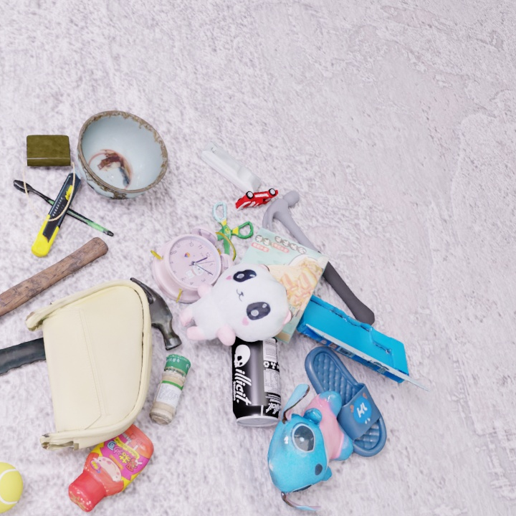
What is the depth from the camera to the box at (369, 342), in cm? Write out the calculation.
Edges: (298, 323), (427, 389)
Real size across the view ~ 26.7 cm
Size in pixels = sqrt((427 - 298)**2 + (389 - 323)**2) = 145 px
Focal length ~ 660 px
Distance = focal length * real size / size in pixels = 660 * 26.7 / 145 = 121.5 cm
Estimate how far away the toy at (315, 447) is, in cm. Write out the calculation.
Edges: (334, 391), (290, 506)
Real size across the view ~ 20.2 cm
Size in pixels = sqrt((334 - 290)**2 + (506 - 391)**2) = 123 px
Distance = focal length * real size / size in pixels = 660 * 20.2 / 123 = 108.4 cm
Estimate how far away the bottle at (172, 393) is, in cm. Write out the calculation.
Edges: (180, 355), (159, 423)
Real size across the view ~ 11.5 cm
Size in pixels = sqrt((180 - 159)**2 + (423 - 355)**2) = 71 px
Distance = focal length * real size / size in pixels = 660 * 11.5 / 71 = 106.9 cm
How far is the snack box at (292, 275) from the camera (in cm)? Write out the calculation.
Edges: (320, 253), (279, 340)
Real size across the view ~ 17.6 cm
Size in pixels = sqrt((320 - 279)**2 + (340 - 253)**2) = 96 px
Distance = focal length * real size / size in pixels = 660 * 17.6 / 96 = 121.0 cm
